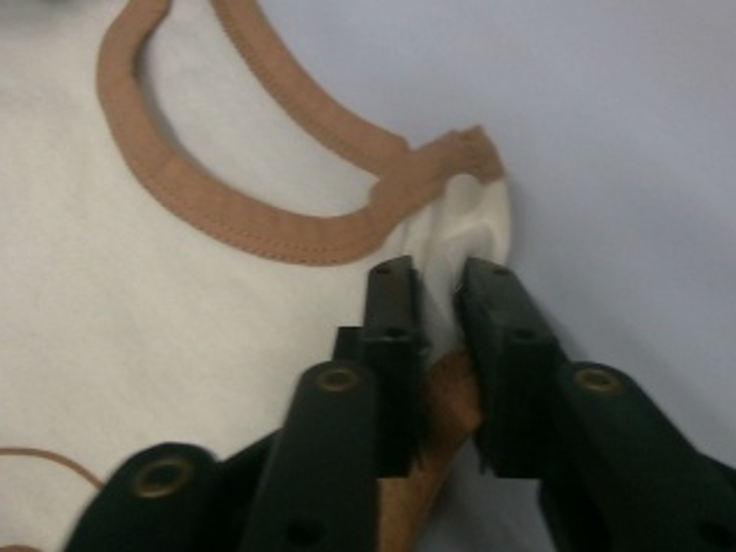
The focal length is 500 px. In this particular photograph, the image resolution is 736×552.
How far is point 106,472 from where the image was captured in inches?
4.05

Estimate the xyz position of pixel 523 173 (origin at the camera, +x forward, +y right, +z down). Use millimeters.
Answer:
(120, 38, -25)

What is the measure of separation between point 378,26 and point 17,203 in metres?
0.10

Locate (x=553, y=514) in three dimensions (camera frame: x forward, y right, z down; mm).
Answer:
(66, 25, 32)

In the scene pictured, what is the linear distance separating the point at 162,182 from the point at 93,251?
23 millimetres

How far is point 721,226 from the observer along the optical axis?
4.42 inches

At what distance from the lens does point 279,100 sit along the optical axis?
0.433ft

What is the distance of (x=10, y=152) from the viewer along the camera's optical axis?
0.13 m

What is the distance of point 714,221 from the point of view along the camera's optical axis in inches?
4.44

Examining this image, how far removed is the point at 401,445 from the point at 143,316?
69 mm

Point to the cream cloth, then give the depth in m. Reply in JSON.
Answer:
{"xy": [470, 226], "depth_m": 0.096}

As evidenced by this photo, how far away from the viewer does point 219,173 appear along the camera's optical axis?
126mm

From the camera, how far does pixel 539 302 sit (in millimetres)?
109

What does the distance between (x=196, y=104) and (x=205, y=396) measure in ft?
0.25

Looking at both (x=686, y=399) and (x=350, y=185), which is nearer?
(x=686, y=399)

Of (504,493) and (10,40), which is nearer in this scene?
(504,493)

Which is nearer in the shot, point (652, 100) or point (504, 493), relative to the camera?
point (504, 493)

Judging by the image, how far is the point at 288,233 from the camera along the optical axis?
11.8 cm
